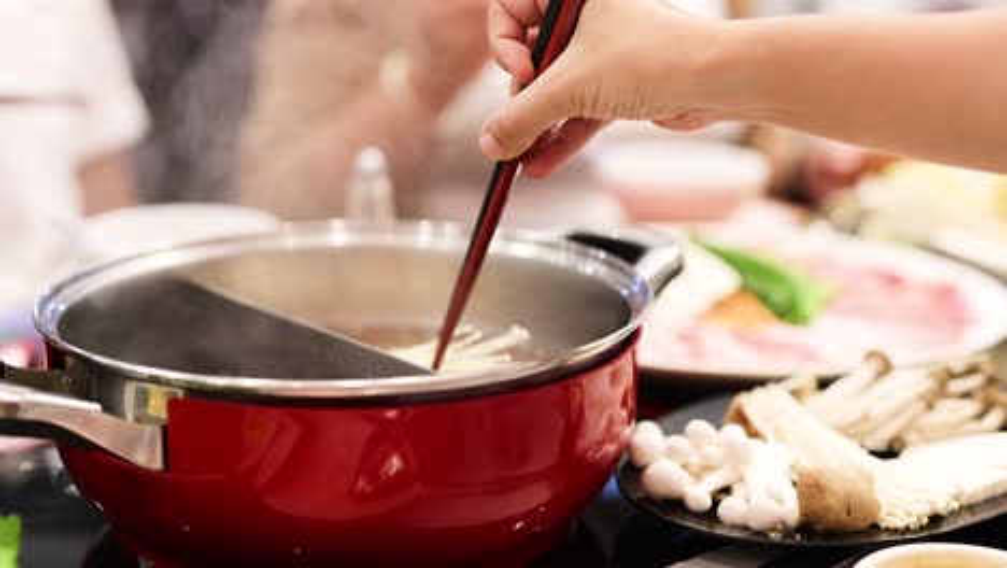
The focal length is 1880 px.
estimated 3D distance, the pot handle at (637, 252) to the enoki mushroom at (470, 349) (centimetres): 10.0
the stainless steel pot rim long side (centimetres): 31.7
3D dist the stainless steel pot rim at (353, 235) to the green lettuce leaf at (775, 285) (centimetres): 32.0
